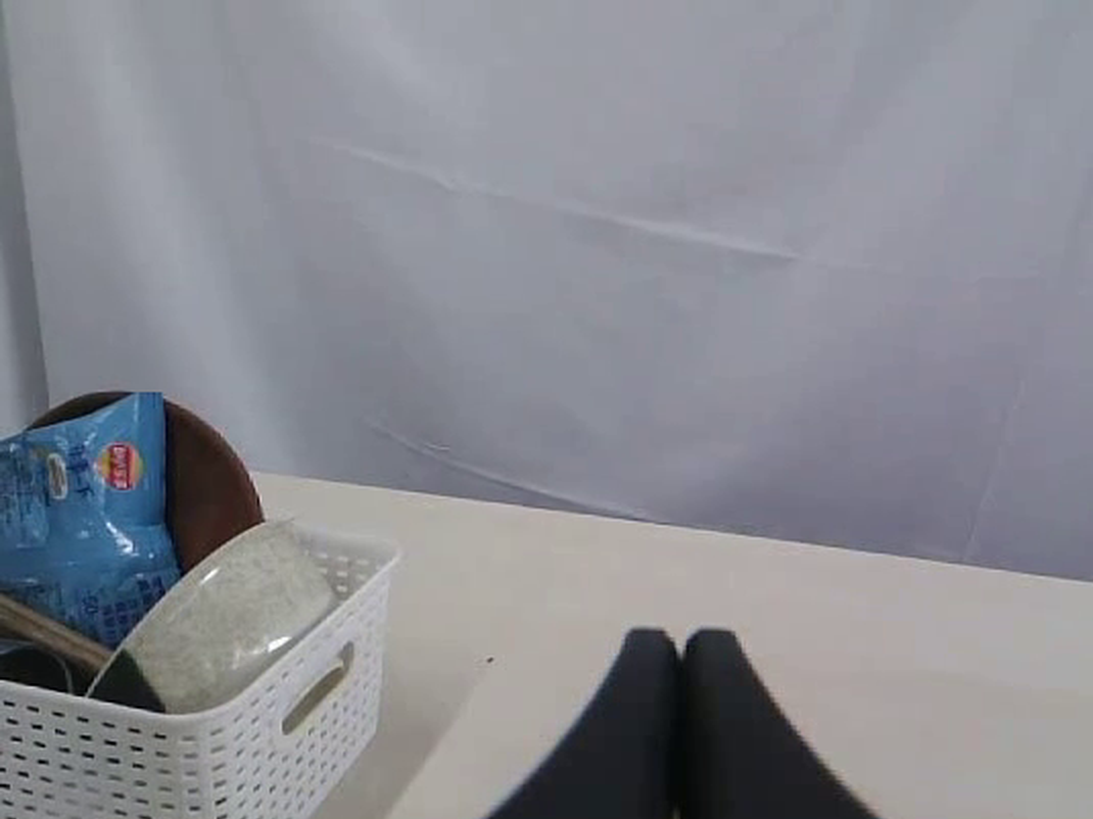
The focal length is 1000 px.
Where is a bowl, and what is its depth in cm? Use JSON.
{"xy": [238, 611], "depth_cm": 37.9}
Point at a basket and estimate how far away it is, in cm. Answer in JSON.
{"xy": [170, 811], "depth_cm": 34.8}
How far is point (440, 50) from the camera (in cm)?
80.2
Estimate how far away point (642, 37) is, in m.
0.771
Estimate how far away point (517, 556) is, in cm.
62.5
